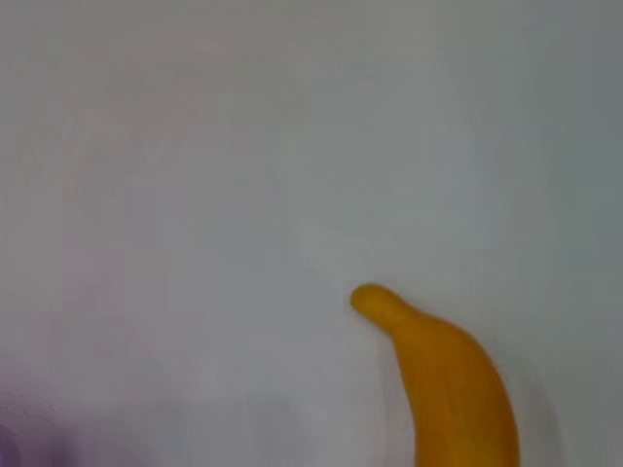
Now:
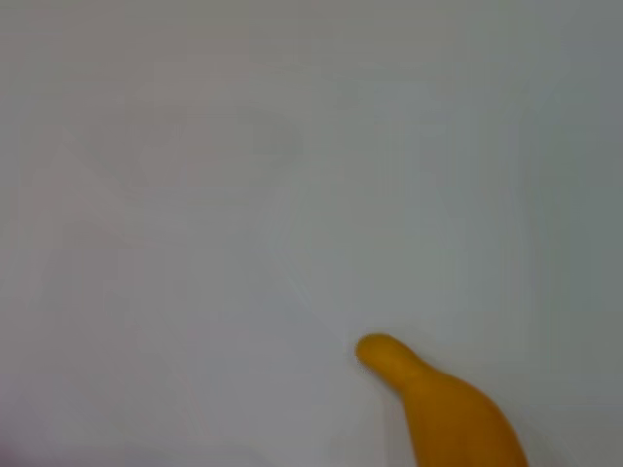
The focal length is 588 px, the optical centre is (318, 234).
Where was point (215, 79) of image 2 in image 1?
[201, 50]
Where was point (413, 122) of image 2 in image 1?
[394, 76]
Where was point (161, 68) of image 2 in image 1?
[147, 44]
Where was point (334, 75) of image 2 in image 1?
[315, 35]
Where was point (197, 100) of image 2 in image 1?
[185, 74]
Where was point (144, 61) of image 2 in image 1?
[131, 39]
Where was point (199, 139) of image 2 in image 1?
[191, 113]
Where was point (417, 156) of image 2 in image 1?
[399, 110]
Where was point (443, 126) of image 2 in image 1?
[423, 78]
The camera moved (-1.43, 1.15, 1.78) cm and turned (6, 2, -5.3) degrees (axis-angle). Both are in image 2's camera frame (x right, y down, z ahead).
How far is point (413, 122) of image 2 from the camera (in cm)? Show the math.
In image 1: (394, 76)
Lens distortion: small
Without the rotation = (394, 76) rotated by (-6, -2, 5.3) degrees = (383, 147)
Parallax in x = 383 - 413 = -30 px
Pixels from centre = 383 - 318 = 65 px
Depth = (focal length * move right - pixels from centre * move ahead) / parallax = (588 * (-1.43) - 65 * 1.78) / (-30) = (-840.84 - 115.7) / (-30) = -956.54 / (-30) = 31.9 cm
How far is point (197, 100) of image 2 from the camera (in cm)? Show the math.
In image 1: (185, 74)
Lens distortion: small
Without the rotation = (185, 74) rotated by (-6, -2, 5.3) degrees = (179, 125)
Parallax in y = 125 - 100 = 25 px
Pixels from centre = 125 - 234 = -109 px
Depth = (focal length * move down - pixels from centre * move ahead) / parallax = (588 * 1.15 - (-109) * 1.78) / 25 = (676.2 - (-194.02)) / 25 = 870.22 / 25 = 34.8 cm
